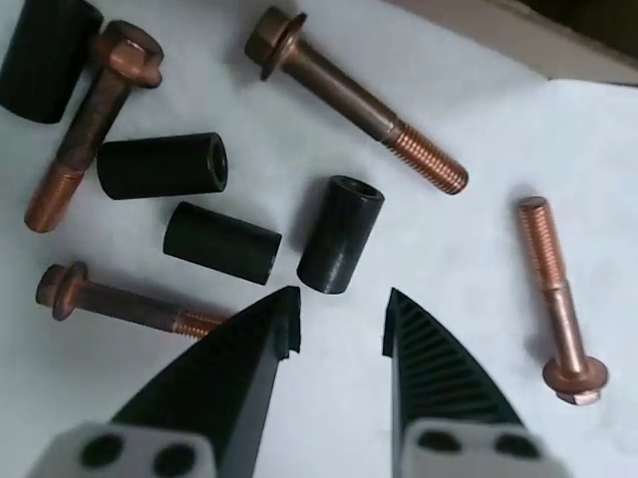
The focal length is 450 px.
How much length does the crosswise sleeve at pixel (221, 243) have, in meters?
0.035

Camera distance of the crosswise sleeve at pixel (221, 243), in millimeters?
140

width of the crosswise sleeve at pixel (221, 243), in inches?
0.7

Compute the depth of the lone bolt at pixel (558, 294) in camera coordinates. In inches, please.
5.9

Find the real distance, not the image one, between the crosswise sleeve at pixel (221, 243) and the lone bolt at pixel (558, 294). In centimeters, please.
11.1

